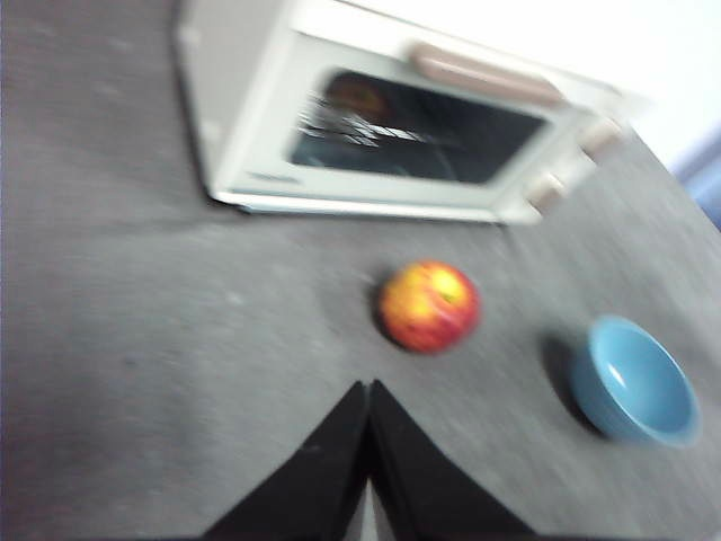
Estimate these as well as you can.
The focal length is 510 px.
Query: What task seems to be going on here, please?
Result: Possibly reaching to pick up the fruit
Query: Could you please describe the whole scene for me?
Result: A white toy-like oven with a dark window and a brownish handle stands on a dark grey surface. In front of it are a red and yellow fruit that looks like an apple or peach, and a blue bowl or cup. Dark, pointed gripper fingers reach in from the bottom edge, and the picture is somewhat blurry.
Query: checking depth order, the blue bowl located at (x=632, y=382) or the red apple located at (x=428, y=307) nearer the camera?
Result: the red apple
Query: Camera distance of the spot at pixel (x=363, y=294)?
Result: ~0.444 m
